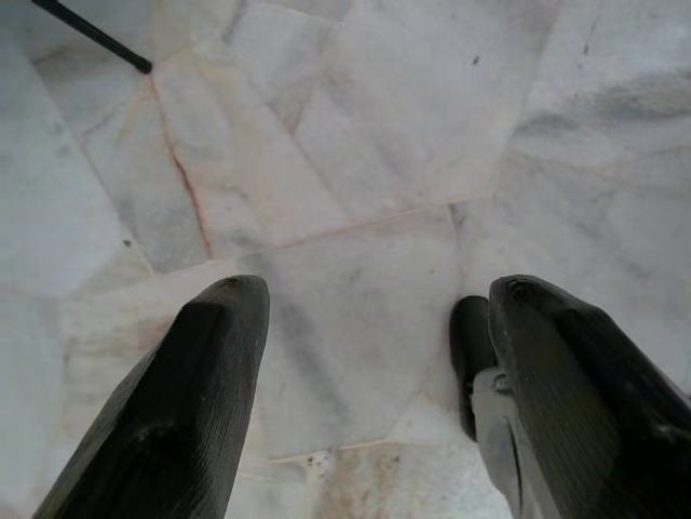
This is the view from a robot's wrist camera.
Which is closest to the camera between point 559,333 and point 375,470? The nearer one is point 559,333.
Tell me if point 380,460 is beyond 48 cm from the camera. yes
Estimate how far from the lens point 312,189 is. Report lengths in centimeters. Depth: 68.6 cm.
Along the viewing direction, how far away is point 186,103? Report lengths in centimeters. That's 75.6 cm.
What's the distance to point 144,191 from the camera position? Report lengths in centimeters. Depth: 74.2 cm.
Between point 380,460 and point 312,189, how far is it? Report lengths in centimeters. Approximately 41.9 cm.
